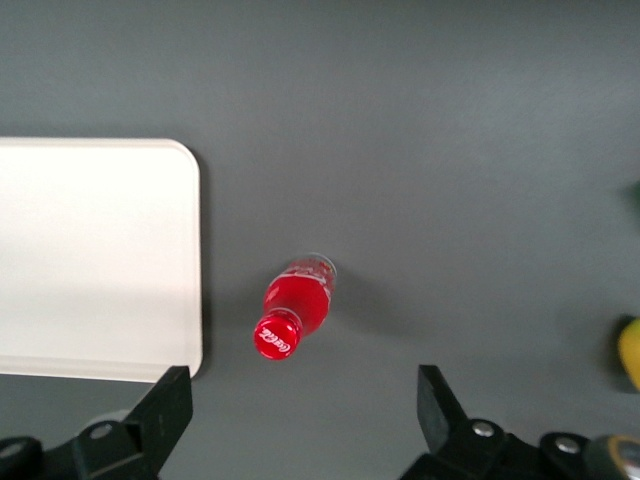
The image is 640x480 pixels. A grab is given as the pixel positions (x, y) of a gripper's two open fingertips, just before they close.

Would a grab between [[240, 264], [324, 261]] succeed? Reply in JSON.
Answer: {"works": false, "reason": "misses"}

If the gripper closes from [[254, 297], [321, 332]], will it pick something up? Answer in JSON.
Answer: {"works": true}

